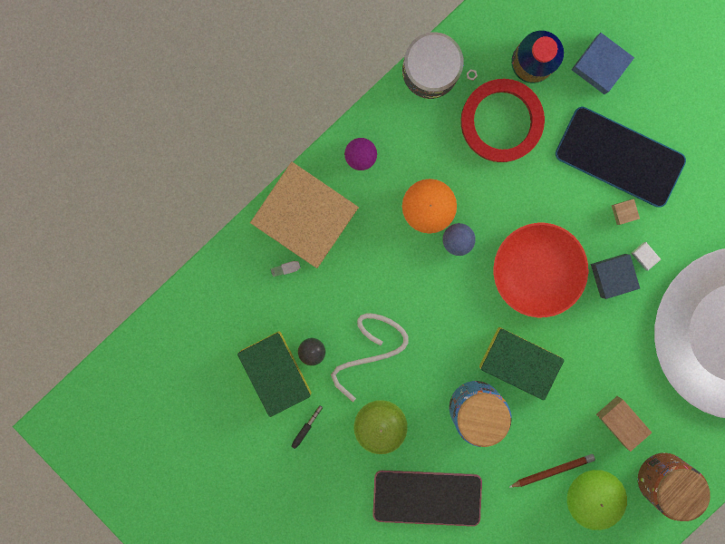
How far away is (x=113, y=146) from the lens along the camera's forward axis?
296.7 centimetres

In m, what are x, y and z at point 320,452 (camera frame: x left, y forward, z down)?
(0.056, 2.042, 0.239)

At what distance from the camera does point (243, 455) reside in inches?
80.42

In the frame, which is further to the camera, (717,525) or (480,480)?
(717,525)

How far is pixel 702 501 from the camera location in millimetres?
1905

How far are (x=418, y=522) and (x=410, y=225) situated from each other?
1.290 ft

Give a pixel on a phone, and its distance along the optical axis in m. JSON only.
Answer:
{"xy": [427, 498], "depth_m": 2.035}

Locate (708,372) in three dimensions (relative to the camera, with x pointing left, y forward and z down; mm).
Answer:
(-456, 2035, 132)

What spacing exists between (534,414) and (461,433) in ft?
0.598

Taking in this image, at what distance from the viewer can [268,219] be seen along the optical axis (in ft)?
6.541

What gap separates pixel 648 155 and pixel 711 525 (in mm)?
1192

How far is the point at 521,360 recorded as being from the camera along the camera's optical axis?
2.002 metres

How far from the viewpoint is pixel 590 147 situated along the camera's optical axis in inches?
79.69

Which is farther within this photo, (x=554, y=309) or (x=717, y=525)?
(x=717, y=525)

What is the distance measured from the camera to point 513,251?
2028 mm

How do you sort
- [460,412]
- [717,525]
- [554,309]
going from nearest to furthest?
[460,412] → [554,309] → [717,525]

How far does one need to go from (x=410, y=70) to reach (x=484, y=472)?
540 mm

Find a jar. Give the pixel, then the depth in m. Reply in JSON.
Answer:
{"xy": [673, 487], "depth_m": 1.905}

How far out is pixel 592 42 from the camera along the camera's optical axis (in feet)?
6.616
